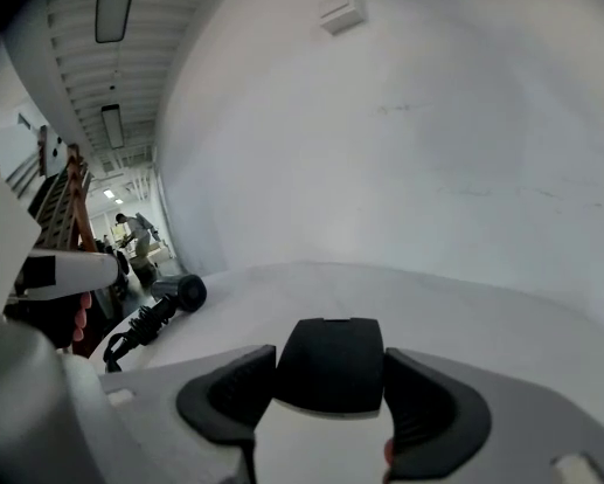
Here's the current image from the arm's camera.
**How far into the scene is the point at (x=320, y=181), counting from the camera (centimetres)?**
I'd say 41.7 cm.

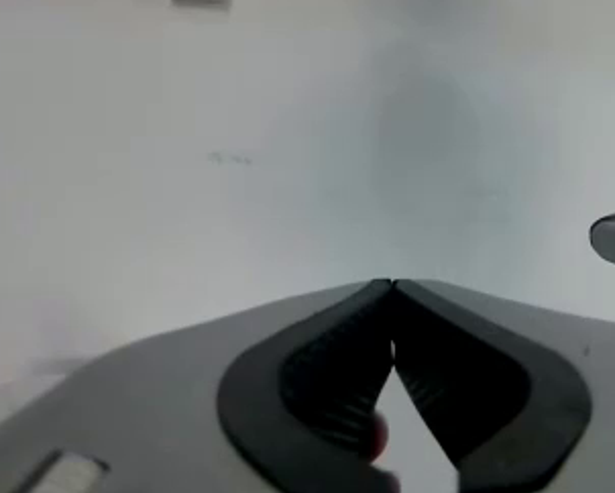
**How far into the scene is the point at (x=508, y=216), counting from the camera (centimetres)?**
I'd say 51.7 cm.

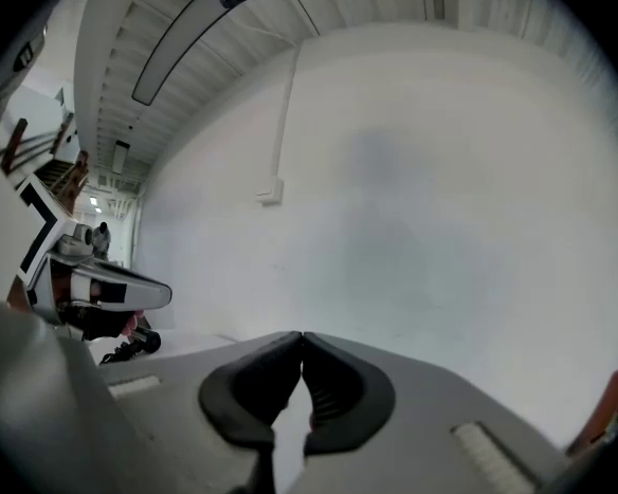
**How far into the scene is the point at (x=342, y=135), counting from the camera (centimetres)?**
I'd say 46.5 cm.

